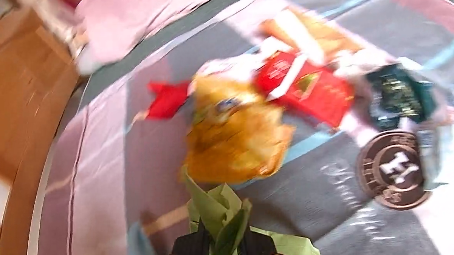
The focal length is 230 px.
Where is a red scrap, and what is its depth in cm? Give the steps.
Location: (166, 99)
Edges: (165, 119), (168, 82)
Apparent span = sqrt((168 - 165)**2 + (119 - 82)**2) = 37 px
Physical span ~ 5.6 cm
Distance from the camera = focal length * physical span / apparent span = 230 * 5.6 / 37 = 34.8 cm
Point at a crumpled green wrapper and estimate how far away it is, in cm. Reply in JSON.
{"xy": [223, 215], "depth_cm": 11.2}
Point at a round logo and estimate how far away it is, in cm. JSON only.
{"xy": [395, 170], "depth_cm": 16.8}
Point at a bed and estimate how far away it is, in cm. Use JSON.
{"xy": [107, 155], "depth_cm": 38.2}
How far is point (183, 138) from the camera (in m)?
0.312
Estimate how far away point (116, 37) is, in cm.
63.2
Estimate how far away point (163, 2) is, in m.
0.603
